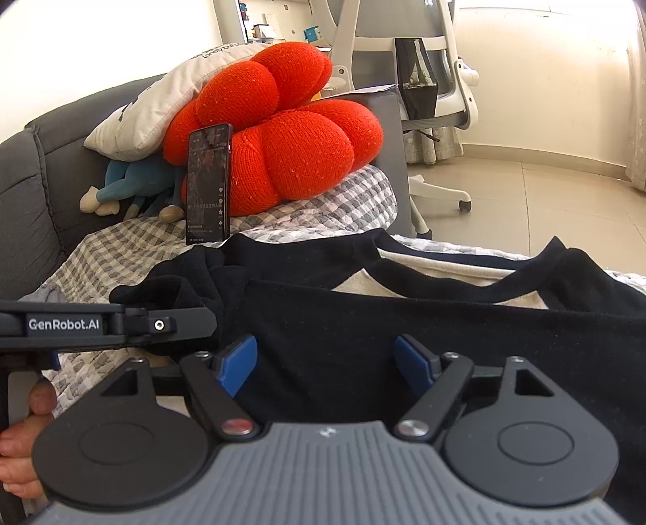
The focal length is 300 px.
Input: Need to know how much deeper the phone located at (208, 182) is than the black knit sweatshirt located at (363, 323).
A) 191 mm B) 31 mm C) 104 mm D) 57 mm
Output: A
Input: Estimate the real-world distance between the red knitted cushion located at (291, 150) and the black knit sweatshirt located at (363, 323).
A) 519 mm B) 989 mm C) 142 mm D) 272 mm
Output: D
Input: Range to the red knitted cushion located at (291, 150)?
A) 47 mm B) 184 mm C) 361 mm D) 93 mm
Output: C
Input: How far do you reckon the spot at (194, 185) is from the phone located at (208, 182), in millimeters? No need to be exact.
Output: 26 mm.
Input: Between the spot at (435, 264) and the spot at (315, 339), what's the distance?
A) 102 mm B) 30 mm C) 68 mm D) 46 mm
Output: A
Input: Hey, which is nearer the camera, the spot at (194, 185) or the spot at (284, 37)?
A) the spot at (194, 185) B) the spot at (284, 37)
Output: A
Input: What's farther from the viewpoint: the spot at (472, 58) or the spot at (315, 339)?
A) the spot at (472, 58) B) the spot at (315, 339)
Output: A
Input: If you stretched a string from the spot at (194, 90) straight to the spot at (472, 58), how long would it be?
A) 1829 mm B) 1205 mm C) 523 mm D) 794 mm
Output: A
